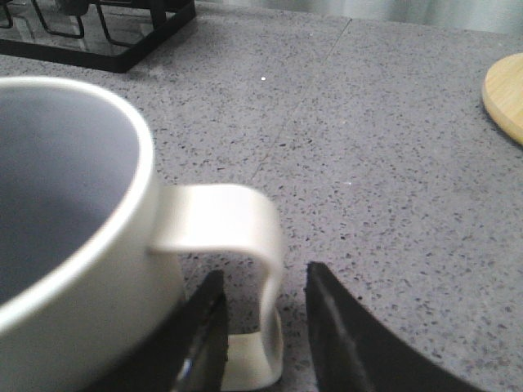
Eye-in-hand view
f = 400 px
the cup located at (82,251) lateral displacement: 0.03 m to the left
